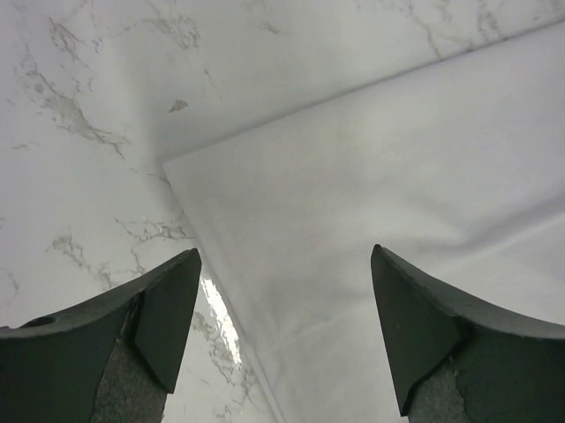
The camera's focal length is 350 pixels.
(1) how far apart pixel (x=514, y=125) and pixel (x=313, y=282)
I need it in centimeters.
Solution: About 19.1 centimeters.
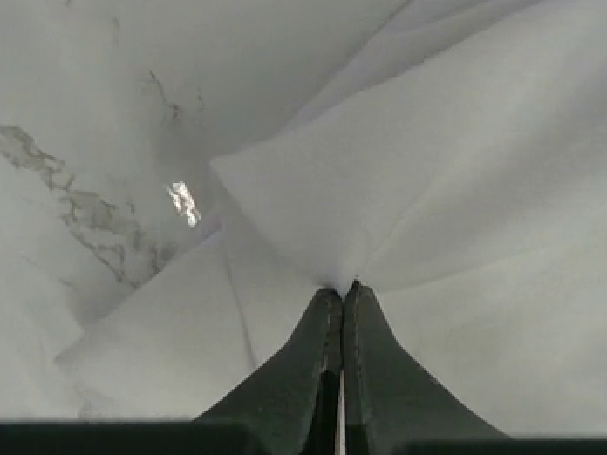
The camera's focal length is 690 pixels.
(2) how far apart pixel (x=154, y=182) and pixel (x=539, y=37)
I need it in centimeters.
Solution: About 13.3 centimeters.
